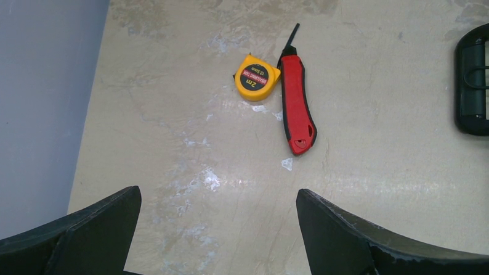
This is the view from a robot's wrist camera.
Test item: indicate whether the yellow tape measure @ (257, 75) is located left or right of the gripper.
right
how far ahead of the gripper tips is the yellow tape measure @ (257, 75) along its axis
24.6 centimeters
